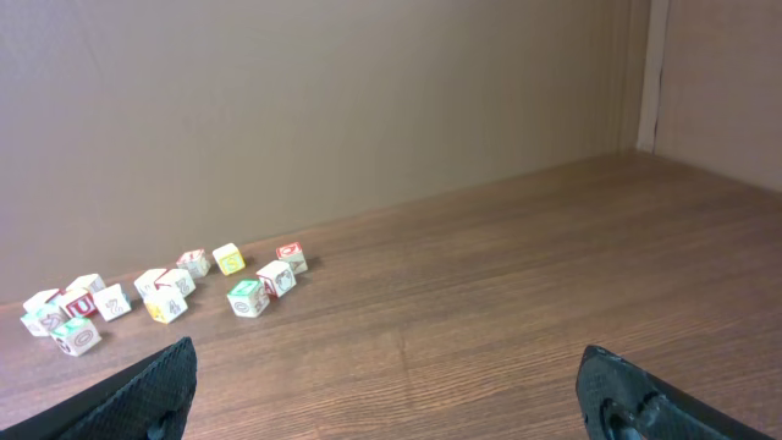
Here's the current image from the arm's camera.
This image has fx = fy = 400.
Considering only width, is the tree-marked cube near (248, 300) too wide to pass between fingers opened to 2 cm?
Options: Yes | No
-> Yes
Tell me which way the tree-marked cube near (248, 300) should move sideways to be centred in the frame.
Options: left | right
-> right
